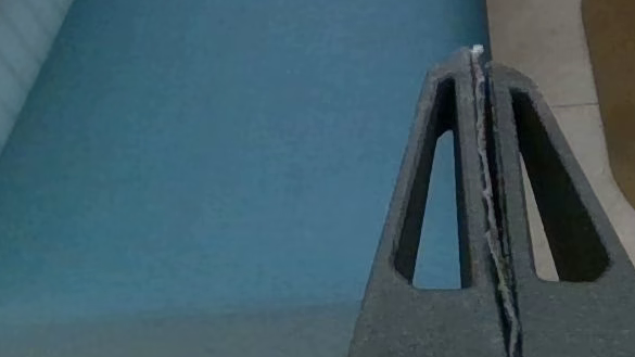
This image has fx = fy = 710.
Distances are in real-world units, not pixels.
The estimated distance from the spot at 252,77 to the spot at 101,317 is 27.2 centimeters.
The estimated distance from the spot at 248,255 to the spot at 8,227 is 24.0 centimeters.
The estimated distance from the spot at 257,335 to the spot at 220,352 is 5.2 centimeters.
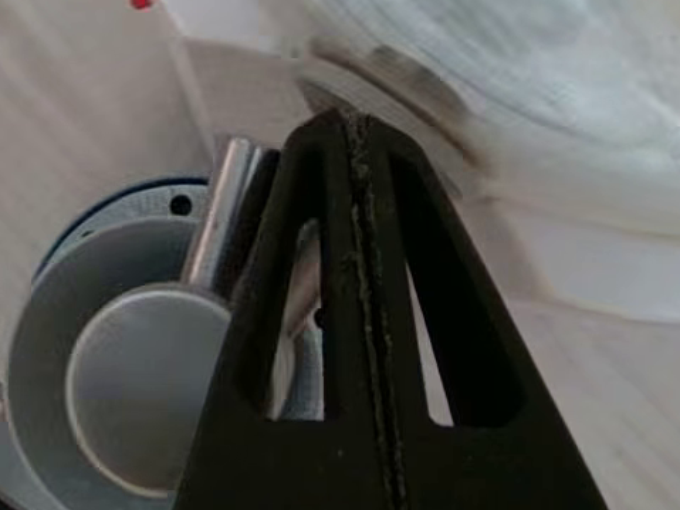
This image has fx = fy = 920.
The estimated distance from the spot at 209,313 to the spot at 61,12 is 28.9 centimeters.
The estimated distance from the spot at 640,340 to the spot at 128,334 is 30.8 centimeters.
The estimated distance from the spot at 665,401 to the spot at 136,351 is 31.4 centimeters.
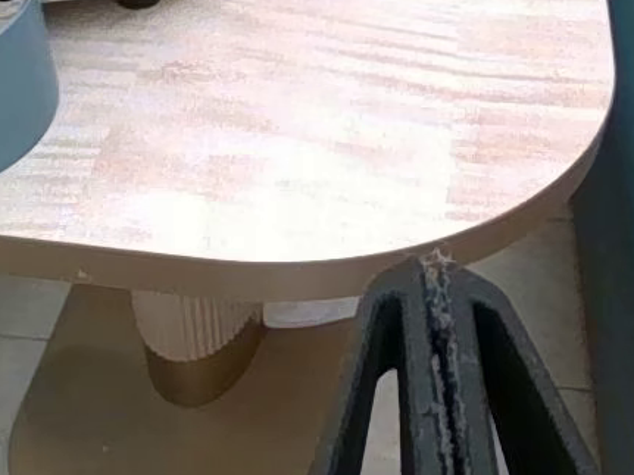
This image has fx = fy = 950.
The estimated distance from the spot at 452,30 to the spot at 3,300 is 100.0 centimeters.
The estimated distance from the spot at 349,18 to the spot at 283,427 is 77.6 centimeters.
The estimated distance from the spot at 191,393 to the spot at 33,240 is 84.4 centimeters.
